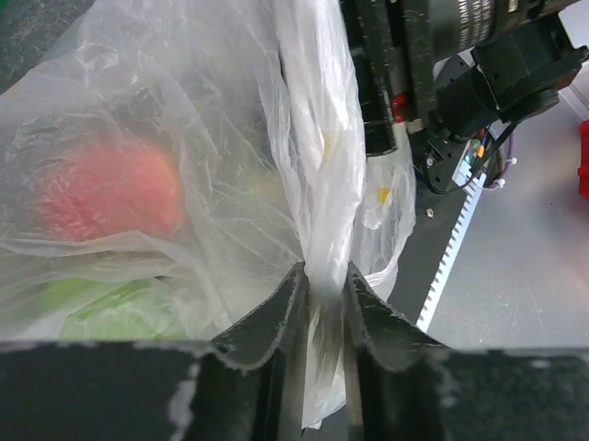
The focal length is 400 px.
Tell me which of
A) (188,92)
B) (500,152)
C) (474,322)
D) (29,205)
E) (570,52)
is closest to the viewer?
(29,205)

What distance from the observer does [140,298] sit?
0.791ft

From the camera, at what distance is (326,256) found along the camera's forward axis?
123 mm

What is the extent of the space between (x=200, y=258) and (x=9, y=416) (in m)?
0.217

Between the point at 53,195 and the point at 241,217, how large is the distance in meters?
0.106

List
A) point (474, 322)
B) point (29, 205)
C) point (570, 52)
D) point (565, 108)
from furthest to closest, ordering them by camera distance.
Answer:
1. point (565, 108)
2. point (474, 322)
3. point (570, 52)
4. point (29, 205)

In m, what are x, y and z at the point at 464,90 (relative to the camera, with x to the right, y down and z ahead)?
(0.173, -0.133, 0.391)

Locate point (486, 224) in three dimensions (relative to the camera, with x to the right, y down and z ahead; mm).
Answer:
(218, 5, 435)

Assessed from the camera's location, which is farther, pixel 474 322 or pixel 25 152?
pixel 474 322

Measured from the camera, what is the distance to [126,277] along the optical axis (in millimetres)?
241

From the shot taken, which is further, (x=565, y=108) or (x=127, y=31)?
(x=565, y=108)

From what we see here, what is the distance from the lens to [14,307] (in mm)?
221

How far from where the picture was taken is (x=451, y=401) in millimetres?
30

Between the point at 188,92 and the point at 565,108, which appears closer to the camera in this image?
the point at 188,92

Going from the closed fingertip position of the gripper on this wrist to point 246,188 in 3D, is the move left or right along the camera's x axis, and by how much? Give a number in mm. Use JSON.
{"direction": "left", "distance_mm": 41}

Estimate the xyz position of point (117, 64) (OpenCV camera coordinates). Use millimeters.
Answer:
(-110, -98, 259)

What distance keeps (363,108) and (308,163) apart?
0.282 feet

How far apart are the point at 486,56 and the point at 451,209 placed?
0.153m

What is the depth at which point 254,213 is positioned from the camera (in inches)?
9.60

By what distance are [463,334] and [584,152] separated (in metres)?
0.401

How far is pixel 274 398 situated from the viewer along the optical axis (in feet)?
0.177

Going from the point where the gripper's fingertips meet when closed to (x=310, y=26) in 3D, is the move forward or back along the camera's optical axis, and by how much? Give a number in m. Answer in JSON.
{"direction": "back", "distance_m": 0.031}

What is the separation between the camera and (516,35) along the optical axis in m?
0.323

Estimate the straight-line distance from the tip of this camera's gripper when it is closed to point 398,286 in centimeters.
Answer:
22.8

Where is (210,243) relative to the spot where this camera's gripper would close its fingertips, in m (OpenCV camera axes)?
(-0.061, -0.005, 0.094)

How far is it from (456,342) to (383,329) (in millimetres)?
330

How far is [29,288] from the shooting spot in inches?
8.86
